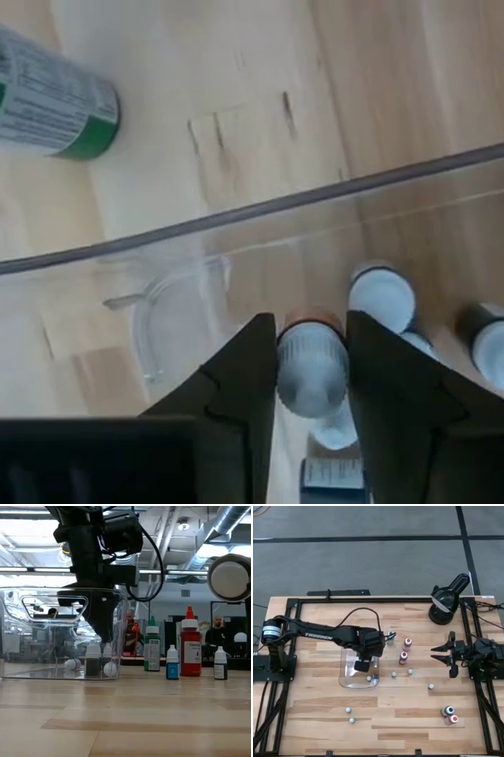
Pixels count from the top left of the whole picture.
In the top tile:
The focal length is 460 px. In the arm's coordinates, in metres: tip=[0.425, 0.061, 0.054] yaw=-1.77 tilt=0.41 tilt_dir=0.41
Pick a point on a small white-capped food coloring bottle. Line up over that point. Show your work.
Small white-capped food coloring bottle: pixel (311, 374)
Spot straight below the gripper: (315, 335)
Gap right in the picture ≈ 0.003 m
Gap up in the picture ≈ -0.005 m
Picture right, in the arm's axes = (cos(yaw), sin(yaw)) = (cos(-1.77), sin(-1.77)) = (-0.198, -0.980)
Picture up, in the arm's axes = (-sin(yaw), cos(yaw)) = (0.980, -0.198)
Move = gap right × picture right + gap up × picture up = 0.003 × (-0.198, -0.980) + (-0.005) × (0.980, -0.198) = (-0.005, -0.002) m
Goal = tip + move = (0.425, 0.061) + (-0.005, -0.002) = (0.420, 0.059) m
Length of the move = √((-0.005)² + (-0.002)²) = 0.005 m
Lined up before moving (within 0.02 m)? 0.005 < 0.02, so yes
